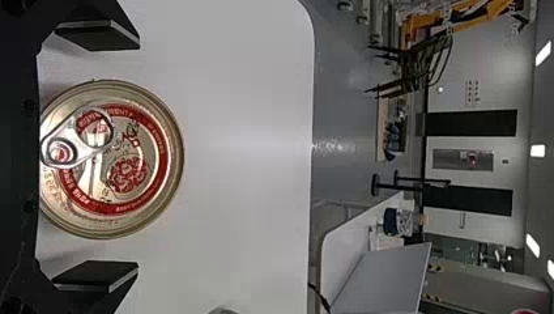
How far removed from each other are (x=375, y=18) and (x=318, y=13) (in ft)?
4.74

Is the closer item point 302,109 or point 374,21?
point 302,109

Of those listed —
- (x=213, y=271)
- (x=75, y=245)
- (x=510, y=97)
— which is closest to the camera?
(x=75, y=245)

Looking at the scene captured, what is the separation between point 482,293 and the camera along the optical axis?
6275 millimetres

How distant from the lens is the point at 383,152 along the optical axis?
15.005 ft

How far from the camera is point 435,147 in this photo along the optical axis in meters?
8.24

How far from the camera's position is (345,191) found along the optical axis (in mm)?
3281

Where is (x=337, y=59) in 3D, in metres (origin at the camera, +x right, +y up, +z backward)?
(0.637, 1.018, -2.978)

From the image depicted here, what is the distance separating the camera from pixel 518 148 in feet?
23.74

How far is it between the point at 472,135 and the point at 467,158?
66.4 cm

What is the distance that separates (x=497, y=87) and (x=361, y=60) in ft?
20.11

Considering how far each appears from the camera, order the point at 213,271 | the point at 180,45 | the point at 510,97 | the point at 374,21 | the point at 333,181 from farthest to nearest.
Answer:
the point at 510,97, the point at 374,21, the point at 333,181, the point at 213,271, the point at 180,45

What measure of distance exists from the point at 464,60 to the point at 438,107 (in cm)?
139.4

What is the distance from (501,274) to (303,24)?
844.2 centimetres

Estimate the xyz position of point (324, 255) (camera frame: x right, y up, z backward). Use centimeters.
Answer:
(12.5, -26.5, -74.8)

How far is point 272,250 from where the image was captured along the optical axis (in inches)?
12.54

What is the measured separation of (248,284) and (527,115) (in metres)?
9.41

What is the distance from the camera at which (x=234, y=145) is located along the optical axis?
0.857 feet

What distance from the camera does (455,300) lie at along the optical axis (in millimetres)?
6545

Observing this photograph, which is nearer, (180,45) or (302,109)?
(180,45)

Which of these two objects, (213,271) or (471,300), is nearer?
(213,271)

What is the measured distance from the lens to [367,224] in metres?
1.08

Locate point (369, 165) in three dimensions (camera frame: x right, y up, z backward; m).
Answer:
(1.301, -0.135, -4.008)
